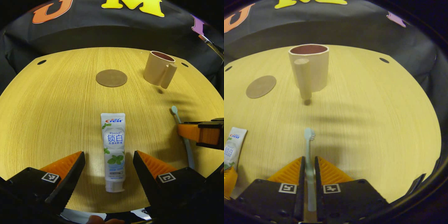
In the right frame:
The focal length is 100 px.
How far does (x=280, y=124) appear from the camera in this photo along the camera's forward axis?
156 millimetres

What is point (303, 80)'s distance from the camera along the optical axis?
134mm

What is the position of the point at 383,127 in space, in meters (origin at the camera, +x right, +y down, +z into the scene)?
(0.101, 0.034, 0.186)

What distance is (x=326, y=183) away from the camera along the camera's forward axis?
0.072 meters

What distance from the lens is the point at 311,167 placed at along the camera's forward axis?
113 mm

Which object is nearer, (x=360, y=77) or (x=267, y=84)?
(x=267, y=84)

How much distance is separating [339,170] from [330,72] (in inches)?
10.13

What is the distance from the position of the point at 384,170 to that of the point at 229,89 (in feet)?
1.593

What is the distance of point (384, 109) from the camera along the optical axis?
0.697 ft

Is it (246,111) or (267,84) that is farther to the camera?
(267,84)

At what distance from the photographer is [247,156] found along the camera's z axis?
10.7cm

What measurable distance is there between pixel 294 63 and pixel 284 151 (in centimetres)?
15.2

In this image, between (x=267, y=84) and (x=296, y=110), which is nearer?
(x=296, y=110)

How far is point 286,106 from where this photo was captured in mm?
179

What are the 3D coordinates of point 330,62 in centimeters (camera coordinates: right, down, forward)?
(-0.9, -18.3, 29.0)

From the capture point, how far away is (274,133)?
5.67 inches

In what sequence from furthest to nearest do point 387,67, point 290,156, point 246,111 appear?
1. point 387,67
2. point 246,111
3. point 290,156

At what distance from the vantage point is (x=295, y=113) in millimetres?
172

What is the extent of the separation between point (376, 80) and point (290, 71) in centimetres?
25.2

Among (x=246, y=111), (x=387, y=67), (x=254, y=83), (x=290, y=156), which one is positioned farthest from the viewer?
(x=387, y=67)

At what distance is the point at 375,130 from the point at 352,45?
0.511m

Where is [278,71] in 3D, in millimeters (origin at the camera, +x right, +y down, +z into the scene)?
(-162, -141, 237)

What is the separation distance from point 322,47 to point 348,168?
0.849 ft
